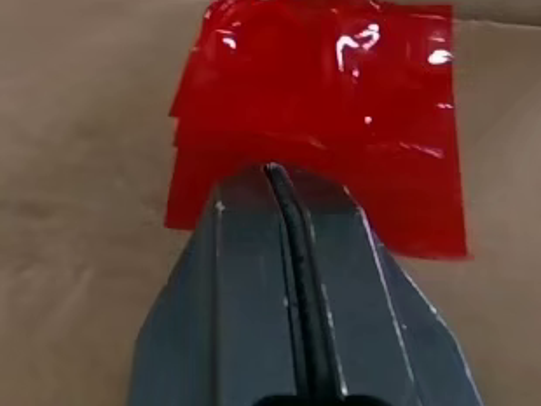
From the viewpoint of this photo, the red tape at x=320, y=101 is 0.11 m away.
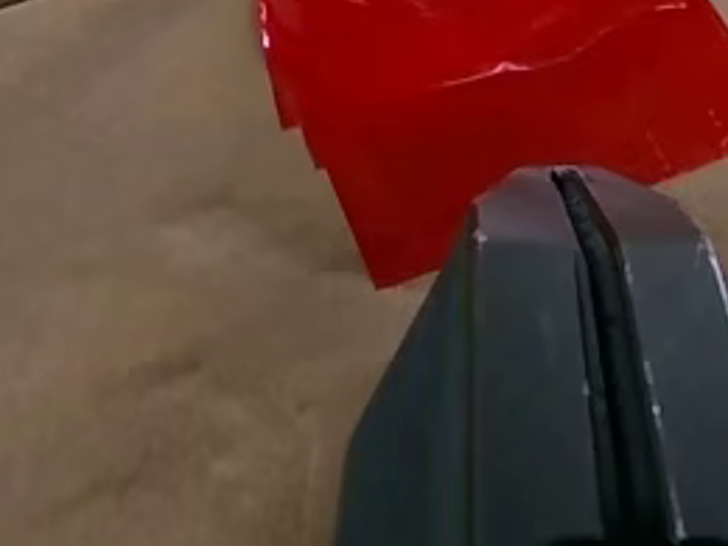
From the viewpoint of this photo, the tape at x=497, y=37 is 0.12 m away.
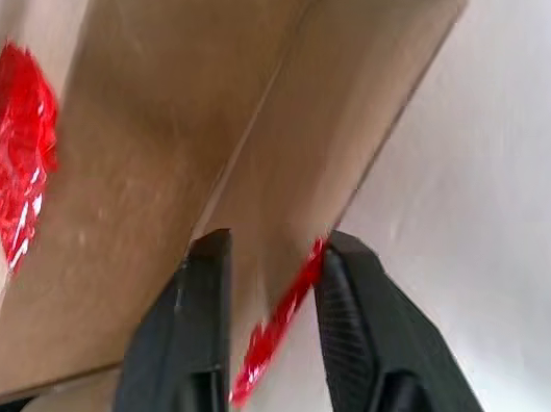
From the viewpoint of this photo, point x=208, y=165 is 0.12 m away.
